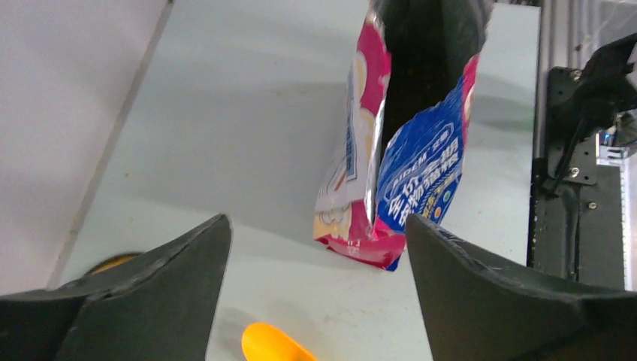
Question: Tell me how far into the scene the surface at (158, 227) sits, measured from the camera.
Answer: Approximately 53.1cm.

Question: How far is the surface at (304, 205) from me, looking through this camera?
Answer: Approximately 51.9cm.

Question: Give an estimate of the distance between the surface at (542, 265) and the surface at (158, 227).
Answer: Approximately 59.5cm.

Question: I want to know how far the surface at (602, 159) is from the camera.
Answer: Approximately 49.7cm.

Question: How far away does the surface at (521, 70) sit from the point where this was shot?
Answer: Approximately 55.4cm.

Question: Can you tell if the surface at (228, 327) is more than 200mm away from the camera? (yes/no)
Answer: Yes.

